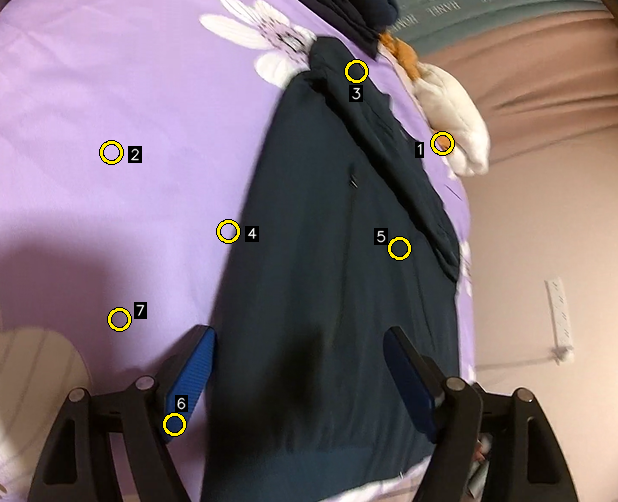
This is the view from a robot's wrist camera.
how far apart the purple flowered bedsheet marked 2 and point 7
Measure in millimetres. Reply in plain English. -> My estimate is 82 millimetres.
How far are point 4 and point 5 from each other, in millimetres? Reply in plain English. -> Roughly 207 millimetres in a straight line.
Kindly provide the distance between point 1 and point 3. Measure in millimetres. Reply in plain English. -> Best guess: 599 millimetres.
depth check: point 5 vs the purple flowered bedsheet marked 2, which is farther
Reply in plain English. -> Farther: point 5
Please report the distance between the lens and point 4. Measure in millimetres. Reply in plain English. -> The depth is 142 millimetres.
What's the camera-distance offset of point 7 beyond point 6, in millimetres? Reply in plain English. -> I'd say 26 millimetres.
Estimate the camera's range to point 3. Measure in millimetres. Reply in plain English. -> 332 millimetres or so.
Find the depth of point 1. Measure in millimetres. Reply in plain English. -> 776 millimetres from the camera.
